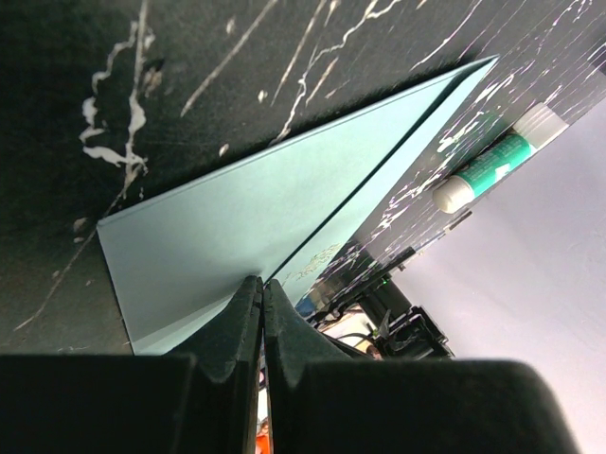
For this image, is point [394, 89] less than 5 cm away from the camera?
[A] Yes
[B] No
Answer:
B
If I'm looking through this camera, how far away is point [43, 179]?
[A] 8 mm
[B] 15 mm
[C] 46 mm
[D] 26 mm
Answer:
C
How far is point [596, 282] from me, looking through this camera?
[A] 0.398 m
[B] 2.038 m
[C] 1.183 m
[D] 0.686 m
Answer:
D
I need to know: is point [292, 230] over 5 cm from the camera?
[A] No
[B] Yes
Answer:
B
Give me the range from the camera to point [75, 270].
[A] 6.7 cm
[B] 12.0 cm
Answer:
A
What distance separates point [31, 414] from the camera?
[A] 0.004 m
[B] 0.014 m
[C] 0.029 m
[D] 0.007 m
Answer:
C
